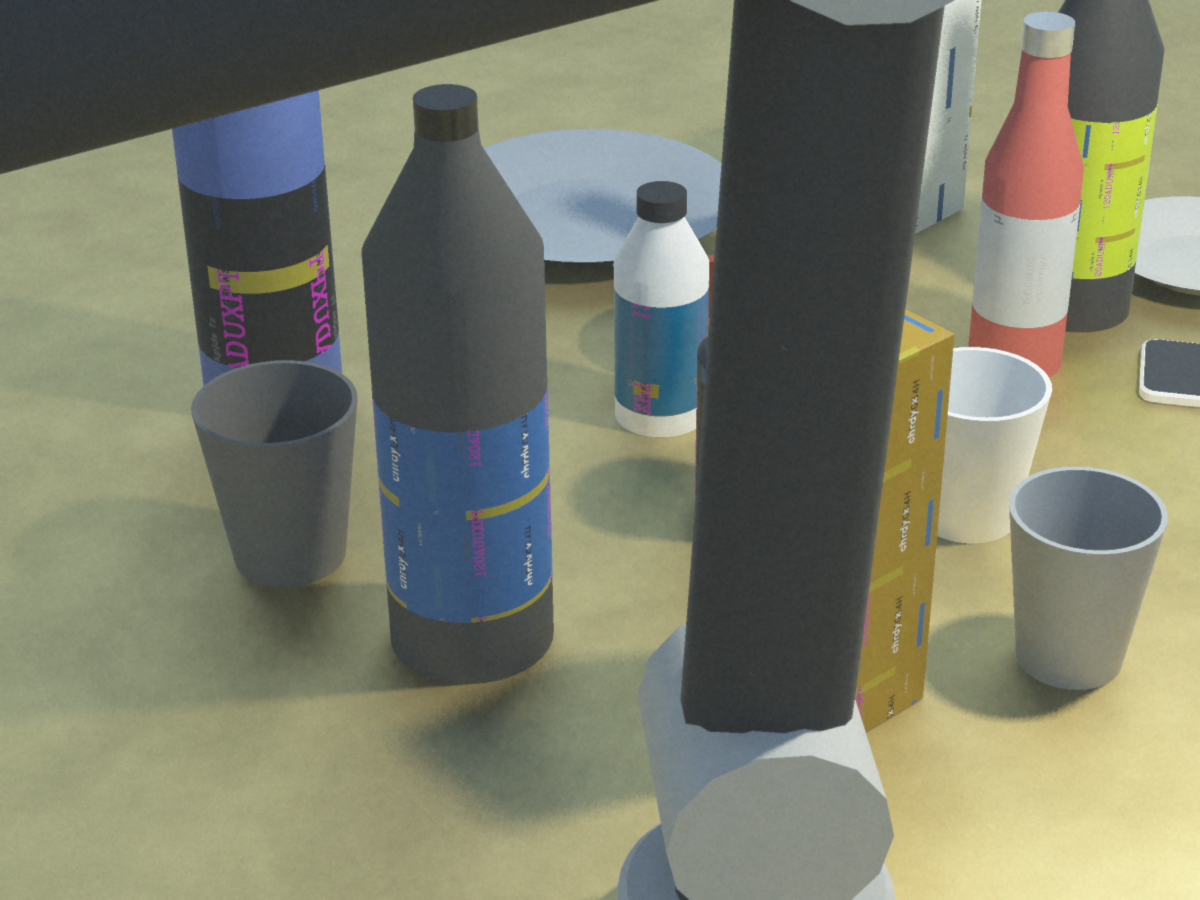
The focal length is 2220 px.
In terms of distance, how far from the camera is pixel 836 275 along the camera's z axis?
2.564 feet

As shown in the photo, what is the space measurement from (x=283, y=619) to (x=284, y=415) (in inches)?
4.76

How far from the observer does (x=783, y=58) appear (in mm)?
746

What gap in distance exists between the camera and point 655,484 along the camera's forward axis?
1.319 meters

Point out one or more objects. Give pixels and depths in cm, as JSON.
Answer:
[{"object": "bottle", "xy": [1030, 206], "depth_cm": 134.8}]

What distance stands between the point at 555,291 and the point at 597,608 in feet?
1.199

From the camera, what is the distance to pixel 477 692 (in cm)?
115.5

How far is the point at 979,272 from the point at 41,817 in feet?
2.188

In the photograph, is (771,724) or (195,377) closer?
(771,724)

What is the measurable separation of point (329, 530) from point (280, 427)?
0.074 metres

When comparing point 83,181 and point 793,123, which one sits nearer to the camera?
point 793,123

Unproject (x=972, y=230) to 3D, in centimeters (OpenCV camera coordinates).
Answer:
(26.7, -15.7, 159.4)

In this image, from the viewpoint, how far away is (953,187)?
1.602m

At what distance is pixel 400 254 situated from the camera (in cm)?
104.1

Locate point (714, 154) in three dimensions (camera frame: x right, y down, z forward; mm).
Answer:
(88, -227, 1707)

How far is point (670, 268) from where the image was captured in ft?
4.285

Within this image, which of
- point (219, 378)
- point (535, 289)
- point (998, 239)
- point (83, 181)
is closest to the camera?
point (535, 289)

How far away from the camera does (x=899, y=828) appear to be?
3.492ft
